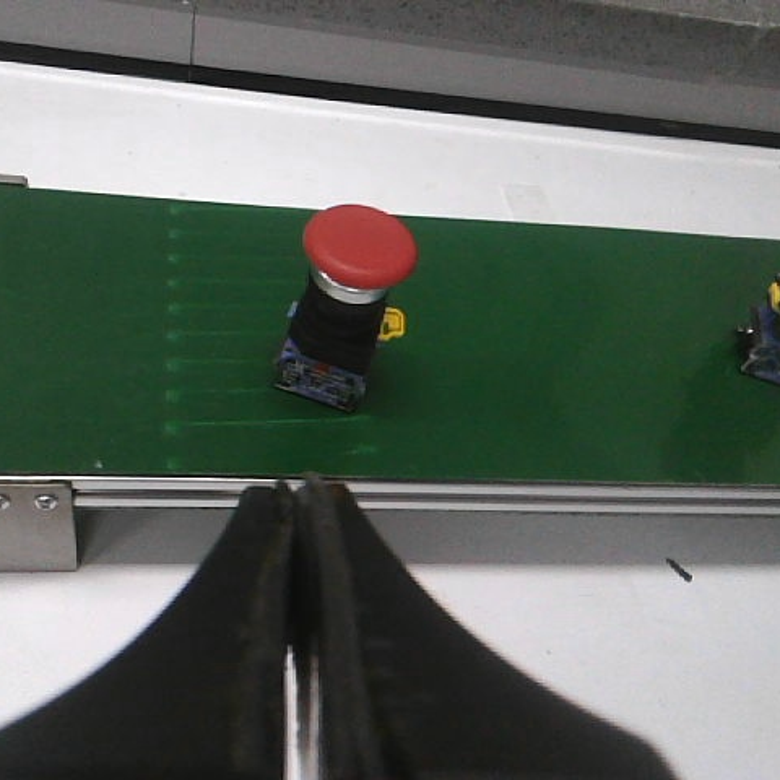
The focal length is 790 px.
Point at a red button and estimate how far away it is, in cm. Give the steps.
Pixel: (363, 247)
Edges: (304, 247), (416, 247)
Span in pixels = 416 - 304 = 112 px
Actual span ≈ 3.8 cm
Depth = focal length × actual span / span in pixels = 790 × 3.8 / 112 = 26.8 cm
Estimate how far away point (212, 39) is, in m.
0.536
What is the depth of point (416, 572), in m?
0.353
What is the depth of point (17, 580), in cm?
32.0
